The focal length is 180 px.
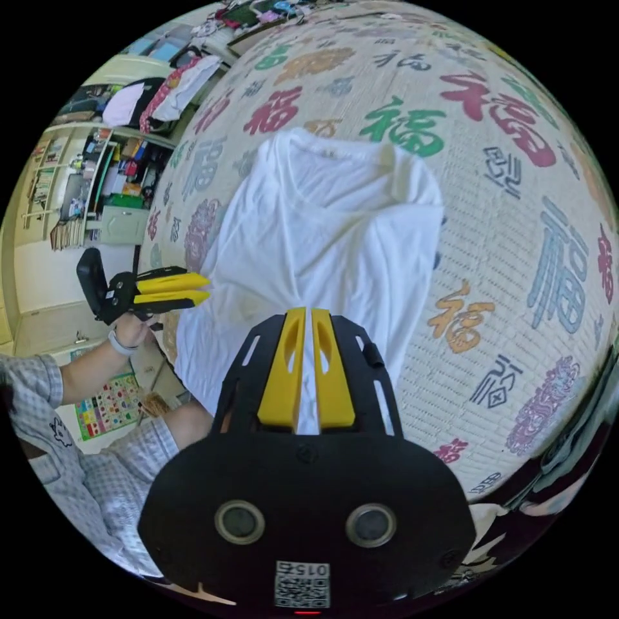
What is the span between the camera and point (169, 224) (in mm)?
349

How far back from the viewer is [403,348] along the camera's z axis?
164 millimetres

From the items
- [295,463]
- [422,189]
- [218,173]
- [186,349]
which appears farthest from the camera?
[186,349]

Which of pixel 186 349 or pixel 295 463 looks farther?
pixel 186 349

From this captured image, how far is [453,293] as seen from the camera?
13.5cm

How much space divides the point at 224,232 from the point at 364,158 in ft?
0.74

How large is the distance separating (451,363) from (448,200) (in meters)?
0.16

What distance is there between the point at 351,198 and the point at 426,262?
0.322 ft

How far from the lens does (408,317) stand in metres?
0.16

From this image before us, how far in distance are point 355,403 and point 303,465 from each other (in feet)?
0.10

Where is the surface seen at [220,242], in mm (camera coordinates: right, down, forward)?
(-146, -116, 259)

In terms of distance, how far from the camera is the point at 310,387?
222mm

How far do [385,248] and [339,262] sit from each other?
0.05 m

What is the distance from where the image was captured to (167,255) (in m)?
0.36

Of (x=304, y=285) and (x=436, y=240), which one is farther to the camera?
(x=304, y=285)

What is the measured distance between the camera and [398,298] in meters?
0.16

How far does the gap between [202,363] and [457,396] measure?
432mm

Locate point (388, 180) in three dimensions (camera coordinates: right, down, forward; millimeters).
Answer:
(77, -134, 142)

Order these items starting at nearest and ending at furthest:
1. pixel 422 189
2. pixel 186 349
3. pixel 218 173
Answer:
pixel 422 189, pixel 218 173, pixel 186 349

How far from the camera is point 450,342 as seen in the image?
0.467 feet

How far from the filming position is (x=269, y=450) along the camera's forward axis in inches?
1.76

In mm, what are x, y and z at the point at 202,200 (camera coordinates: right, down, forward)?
(-211, -222, 275)
